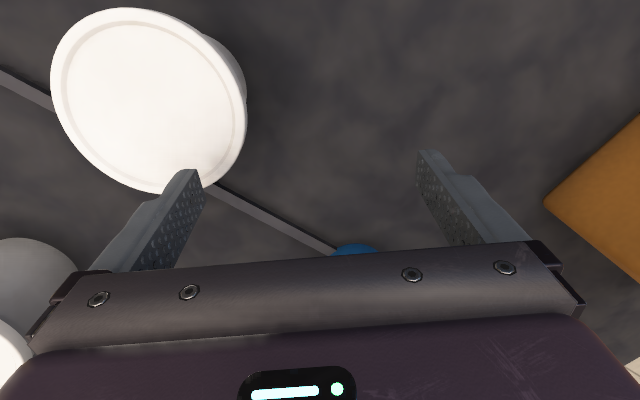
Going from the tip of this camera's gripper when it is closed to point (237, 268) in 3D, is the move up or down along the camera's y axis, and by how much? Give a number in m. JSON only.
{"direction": "down", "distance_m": 0.029}

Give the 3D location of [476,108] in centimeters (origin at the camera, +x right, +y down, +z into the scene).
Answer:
(12.5, -7.3, 25.2)

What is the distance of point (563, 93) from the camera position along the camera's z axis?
0.251 metres

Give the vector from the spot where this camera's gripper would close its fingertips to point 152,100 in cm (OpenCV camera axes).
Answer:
(-7.9, -3.8, -0.3)

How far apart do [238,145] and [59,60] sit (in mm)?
89

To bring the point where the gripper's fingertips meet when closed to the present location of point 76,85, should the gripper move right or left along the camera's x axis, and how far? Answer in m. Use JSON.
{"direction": "left", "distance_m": 0.114}

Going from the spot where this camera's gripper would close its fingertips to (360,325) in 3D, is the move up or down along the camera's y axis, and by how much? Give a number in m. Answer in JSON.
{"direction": "down", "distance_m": 0.037}

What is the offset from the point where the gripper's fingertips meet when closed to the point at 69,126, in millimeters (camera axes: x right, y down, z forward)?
(-123, -26, -1)

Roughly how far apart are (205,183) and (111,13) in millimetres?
89

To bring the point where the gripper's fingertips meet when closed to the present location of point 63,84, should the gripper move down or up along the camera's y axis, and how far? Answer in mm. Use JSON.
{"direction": "up", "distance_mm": 44}

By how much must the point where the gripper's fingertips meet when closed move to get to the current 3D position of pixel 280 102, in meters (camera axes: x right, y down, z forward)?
(-0.024, -0.062, 0.077)

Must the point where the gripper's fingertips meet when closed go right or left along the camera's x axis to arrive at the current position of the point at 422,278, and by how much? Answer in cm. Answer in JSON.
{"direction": "right", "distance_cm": 2.9}

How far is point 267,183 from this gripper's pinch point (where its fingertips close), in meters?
0.116

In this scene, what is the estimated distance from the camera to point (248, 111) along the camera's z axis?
0.795 ft

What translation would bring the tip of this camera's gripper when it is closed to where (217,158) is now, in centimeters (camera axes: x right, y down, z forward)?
(-5.2, -1.1, 1.4)

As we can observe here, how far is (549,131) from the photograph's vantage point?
266 millimetres

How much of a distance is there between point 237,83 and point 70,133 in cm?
9.1

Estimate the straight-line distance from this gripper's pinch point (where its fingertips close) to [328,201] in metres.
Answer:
0.123

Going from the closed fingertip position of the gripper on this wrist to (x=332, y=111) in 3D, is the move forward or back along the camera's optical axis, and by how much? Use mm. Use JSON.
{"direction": "forward", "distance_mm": 83}

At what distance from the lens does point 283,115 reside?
246 millimetres
